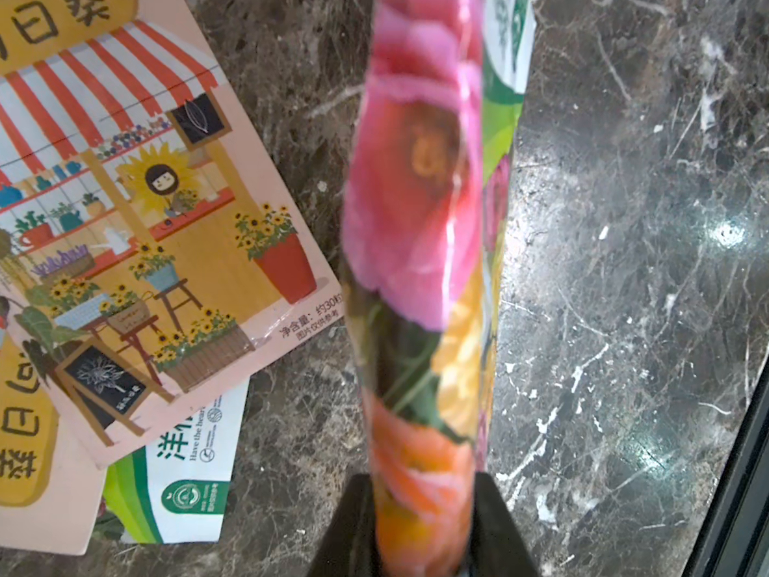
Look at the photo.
How far must I translate sideways so my jaws align with the peach packets at (71, 181)?

126 millimeters to the left, roughly.

Give the depth of the peach packets at (71, 181) relative to the camera.

Approximately 158 millimeters.

From the gripper's perspective, how far above or below its aim is the peach packets at (71, 181)?

Target offset 36 millimeters up.

